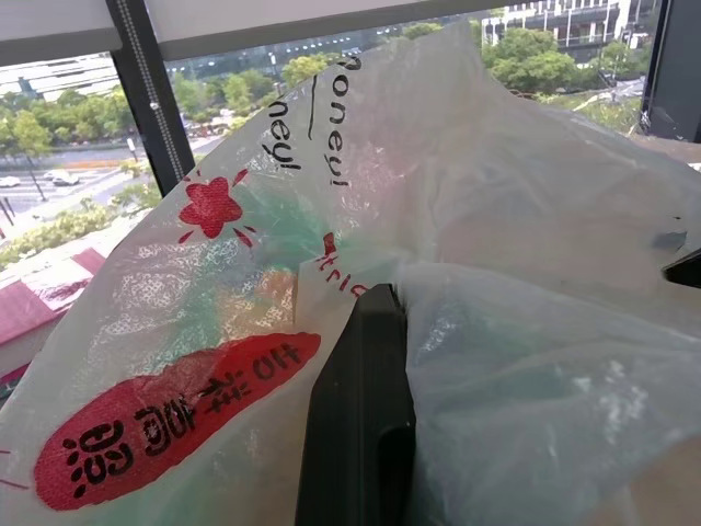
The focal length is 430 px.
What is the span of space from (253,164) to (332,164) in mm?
24

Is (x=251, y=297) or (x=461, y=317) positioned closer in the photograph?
(x=461, y=317)

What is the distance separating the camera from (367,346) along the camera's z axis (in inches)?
2.81

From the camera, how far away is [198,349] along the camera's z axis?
0.105 m

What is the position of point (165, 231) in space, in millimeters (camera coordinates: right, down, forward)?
(-49, -9, 116)

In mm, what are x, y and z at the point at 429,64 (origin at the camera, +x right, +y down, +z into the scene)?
(25, -64, 136)

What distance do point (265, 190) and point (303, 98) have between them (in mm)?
32

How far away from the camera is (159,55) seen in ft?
2.096

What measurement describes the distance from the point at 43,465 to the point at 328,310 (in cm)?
6.8

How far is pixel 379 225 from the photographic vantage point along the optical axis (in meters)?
0.136

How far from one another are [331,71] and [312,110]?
0.63 inches

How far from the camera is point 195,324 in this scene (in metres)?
0.111

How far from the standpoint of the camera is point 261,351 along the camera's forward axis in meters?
0.101

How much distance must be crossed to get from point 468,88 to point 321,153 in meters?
0.049

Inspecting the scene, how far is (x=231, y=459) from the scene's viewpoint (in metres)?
0.083

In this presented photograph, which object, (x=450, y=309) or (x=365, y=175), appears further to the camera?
(x=365, y=175)

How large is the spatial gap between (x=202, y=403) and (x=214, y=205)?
0.056 m

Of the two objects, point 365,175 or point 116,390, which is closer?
point 116,390

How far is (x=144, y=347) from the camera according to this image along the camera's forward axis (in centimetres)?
10.4

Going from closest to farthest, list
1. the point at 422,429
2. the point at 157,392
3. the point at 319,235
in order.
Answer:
the point at 422,429 < the point at 157,392 < the point at 319,235

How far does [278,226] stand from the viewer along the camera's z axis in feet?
0.418

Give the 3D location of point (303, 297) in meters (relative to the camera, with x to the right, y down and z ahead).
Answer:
(-0.012, 0.008, 0.117)

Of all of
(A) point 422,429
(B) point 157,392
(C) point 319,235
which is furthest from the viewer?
(C) point 319,235
